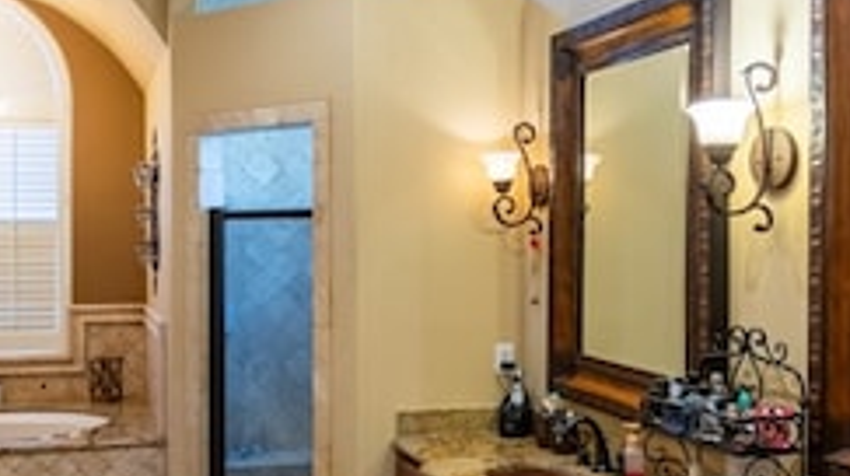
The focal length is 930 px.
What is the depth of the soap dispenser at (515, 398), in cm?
350.6
